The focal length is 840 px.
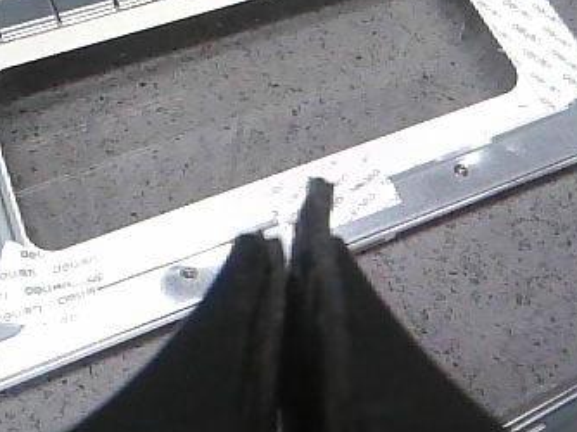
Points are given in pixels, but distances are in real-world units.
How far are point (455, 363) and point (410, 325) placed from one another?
0.074ft

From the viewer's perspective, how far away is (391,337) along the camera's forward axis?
9.3cm

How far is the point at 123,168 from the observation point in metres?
0.380

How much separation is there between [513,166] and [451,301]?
62 mm

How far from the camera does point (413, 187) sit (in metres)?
0.344

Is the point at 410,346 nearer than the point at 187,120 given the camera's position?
Yes

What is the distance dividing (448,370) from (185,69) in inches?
7.18

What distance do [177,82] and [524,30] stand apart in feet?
0.540

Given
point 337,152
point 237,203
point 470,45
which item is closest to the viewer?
point 237,203

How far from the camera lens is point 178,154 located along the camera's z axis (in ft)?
1.263

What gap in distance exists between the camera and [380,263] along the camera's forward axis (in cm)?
36.8

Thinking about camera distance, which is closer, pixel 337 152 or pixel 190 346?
pixel 190 346

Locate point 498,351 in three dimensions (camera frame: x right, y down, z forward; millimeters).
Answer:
(85, 54, 353)

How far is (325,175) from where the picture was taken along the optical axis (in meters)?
0.345

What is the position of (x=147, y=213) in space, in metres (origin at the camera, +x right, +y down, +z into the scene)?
(-0.061, -0.001, 0.371)

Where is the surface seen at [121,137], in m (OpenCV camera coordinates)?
(-0.076, -0.036, 0.387)

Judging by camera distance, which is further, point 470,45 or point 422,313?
point 470,45

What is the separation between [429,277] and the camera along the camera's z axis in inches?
14.41

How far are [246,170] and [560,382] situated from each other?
0.158m

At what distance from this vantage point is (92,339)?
12.25 inches

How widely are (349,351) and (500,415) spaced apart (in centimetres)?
27.3

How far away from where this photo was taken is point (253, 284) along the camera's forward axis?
4.22 inches

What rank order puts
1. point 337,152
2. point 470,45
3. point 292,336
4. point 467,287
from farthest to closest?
point 470,45 → point 337,152 → point 467,287 → point 292,336
